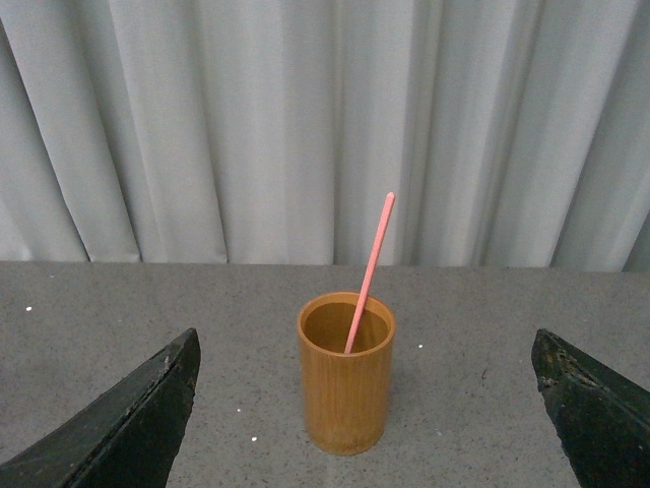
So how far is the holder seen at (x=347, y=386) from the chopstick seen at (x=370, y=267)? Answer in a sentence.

I get 103 millimeters.

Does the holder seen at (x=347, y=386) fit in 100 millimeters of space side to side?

Yes

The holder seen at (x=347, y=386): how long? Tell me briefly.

Probably 149 millimeters.

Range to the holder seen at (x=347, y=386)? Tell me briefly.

Roughly 324 millimeters from the viewpoint.

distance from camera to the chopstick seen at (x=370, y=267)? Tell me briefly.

About 360 millimeters.

